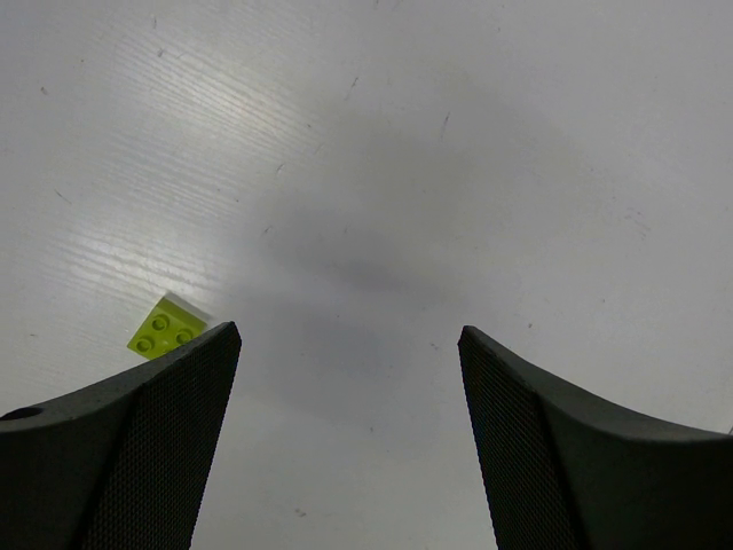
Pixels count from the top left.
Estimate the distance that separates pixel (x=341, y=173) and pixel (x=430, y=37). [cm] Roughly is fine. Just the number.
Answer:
10
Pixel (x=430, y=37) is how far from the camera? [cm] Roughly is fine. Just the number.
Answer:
28
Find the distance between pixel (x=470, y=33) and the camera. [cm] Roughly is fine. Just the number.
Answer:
28
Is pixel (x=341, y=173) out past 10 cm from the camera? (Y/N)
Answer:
Y
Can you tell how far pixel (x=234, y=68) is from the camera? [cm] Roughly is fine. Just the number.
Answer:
26
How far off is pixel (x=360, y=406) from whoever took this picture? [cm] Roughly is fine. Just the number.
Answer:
32
